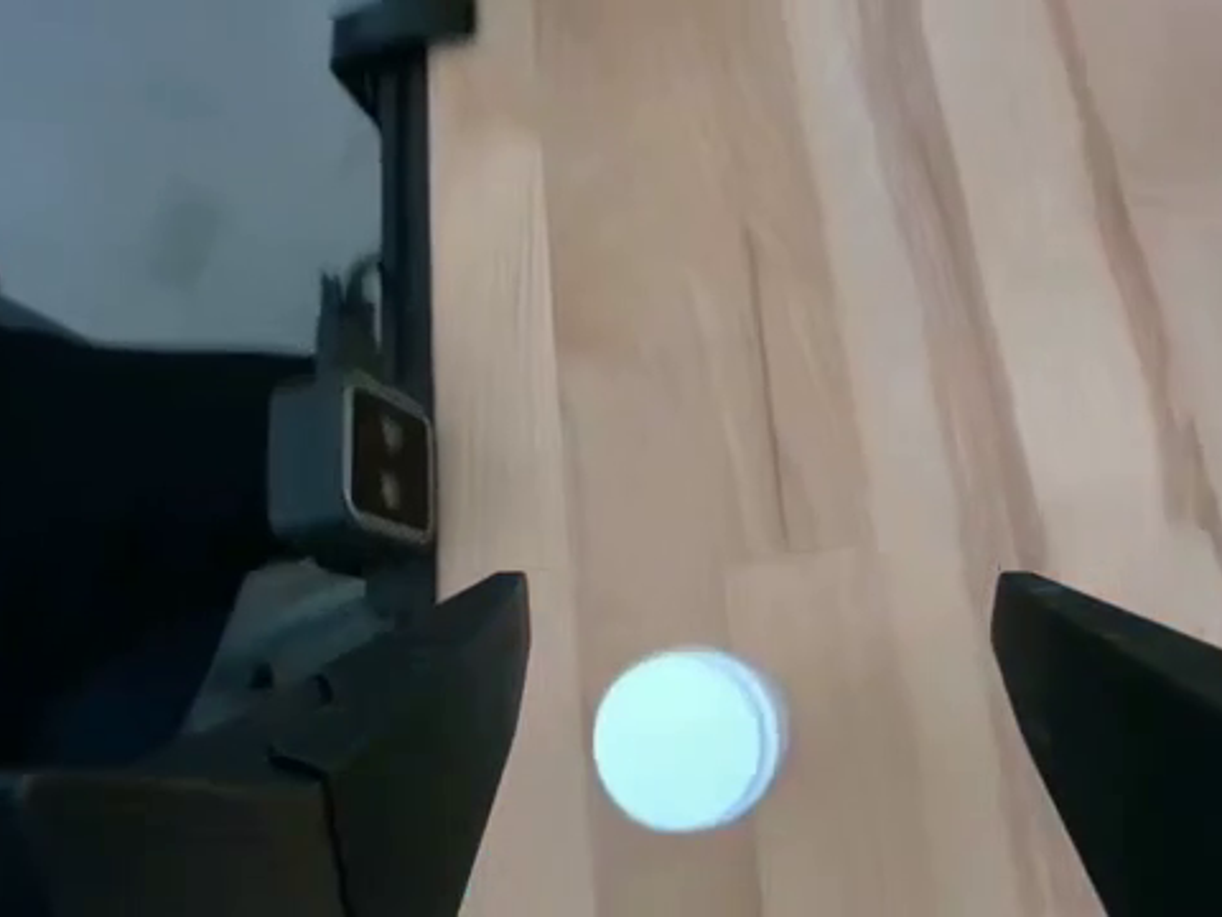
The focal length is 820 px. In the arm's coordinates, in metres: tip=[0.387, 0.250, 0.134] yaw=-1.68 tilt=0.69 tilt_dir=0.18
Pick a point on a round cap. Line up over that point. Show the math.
Round cap: pixel (688, 714)
Where the gripper would land: (822, 659)
Error right in the picture: about -0.024 m
Error up in the picture: about -0.015 m
Picture right, in the arm's axes = (cos(yaw), sin(yaw)) = (cos(-1.68), sin(-1.68)) = (-0.109, -0.994)
Picture up, in the arm's axes = (-sin(yaw), cos(yaw)) = (0.994, -0.109)
Move = error right * picture right + error up * picture up = -0.024 * (-0.109, -0.994) + (-0.015) * (0.994, -0.109) = (-0.012, 0.025) m
Target = tip + move = (0.387, 0.250) + (-0.012, 0.025) = (0.375, 0.275) m
Length of the move = sqrt((-0.012)^2 + 0.025^2) = 0.028 m
Lined up to begin with (within 0.02 m)? 0.028 >= 0.02, so no
